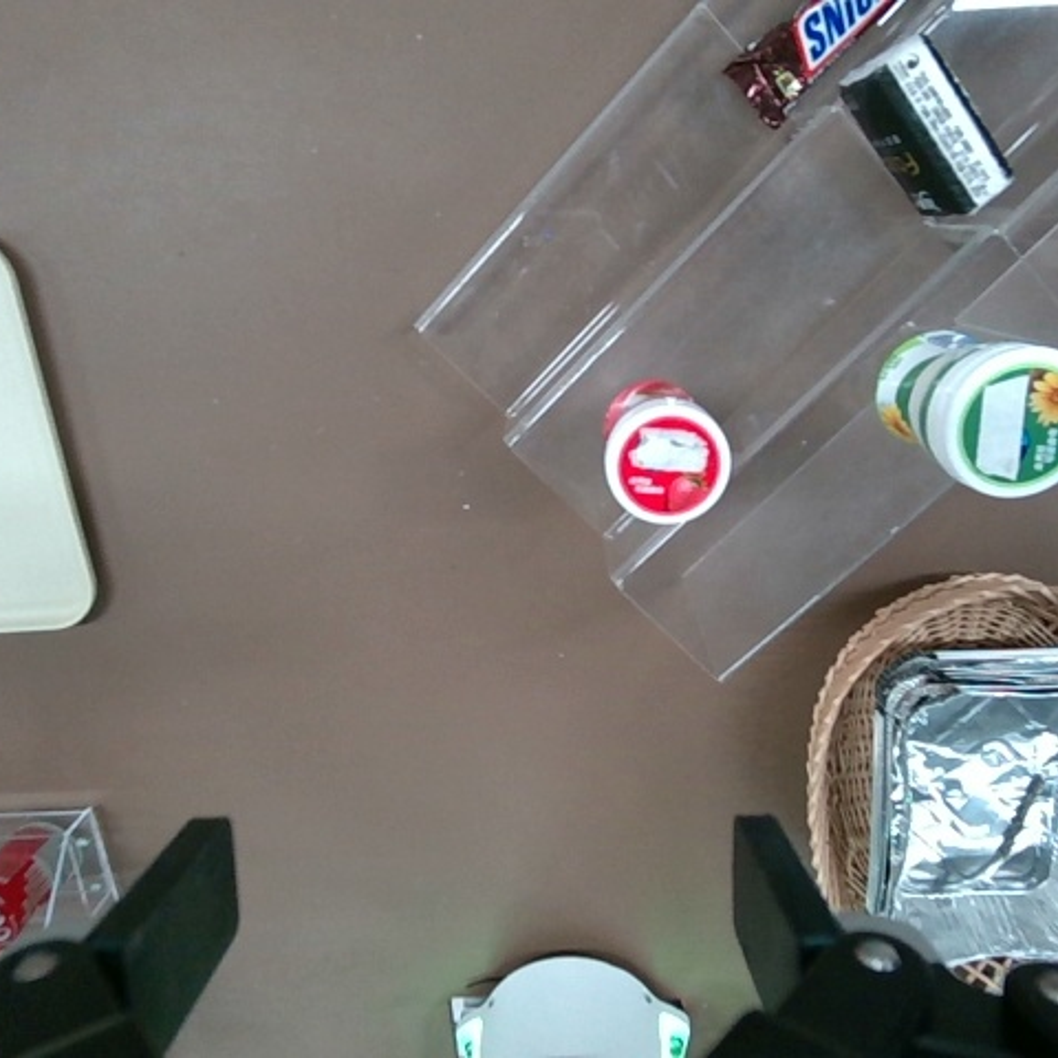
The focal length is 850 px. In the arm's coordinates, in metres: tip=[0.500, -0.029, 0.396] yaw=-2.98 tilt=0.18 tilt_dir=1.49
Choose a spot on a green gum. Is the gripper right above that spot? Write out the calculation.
Green gum: at (992, 415)
Where the gripper would land: (555, 422)
Offset right in the image ≈ 0.163 m
Offset up in the image ≈ 0.043 m
Image right, in the arm's axes = (cos(yaw), sin(yaw)) = (cos(-2.98), sin(-2.98)) = (-0.987, -0.161)
Image up, in the arm's axes = (-sin(yaw), cos(yaw)) = (0.161, -0.987)
Move = offset right × image right + offset up × image up = 0.163 × (-0.987, -0.161) + 0.043 × (0.161, -0.987) = (-0.154, -0.069) m
Goal = tip + move = (0.500, -0.029) + (-0.154, -0.069) = (0.346, -0.098) m
Length of the move = √((-0.154)² + (-0.069)²) = 0.169 m
Lined up (within 0.02 m)? 0.169 ≥ 0.02, so no
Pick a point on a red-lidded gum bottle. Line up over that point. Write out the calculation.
Red-lidded gum bottle: at (666, 455)
Where the gripper would land: (555, 422)
Offset right in the image ≈ 0.054 m
Offset up in the image ≈ 0.016 m, after correcting for the viewing angle (in raw pixels, the point is below the landing spot)
Image right, in the arm's axes = (cos(yaw), sin(yaw)) = (cos(-2.98), sin(-2.98)) = (-0.987, -0.161)
Image up, in the arm's axes = (-sin(yaw), cos(yaw)) = (0.161, -0.987)
Move = offset right × image right + offset up × image up = 0.054 × (-0.987, -0.161) + 0.016 × (0.161, -0.987) = (-0.051, -0.024) m
Goal = tip + move = (0.500, -0.029) + (-0.051, -0.024) = (0.449, -0.053) m
Length of the move = √((-0.051)² + (-0.024)²) = 0.056 m
Lined up before moving (within 0.02 m)? 0.056 ≥ 0.02, so no
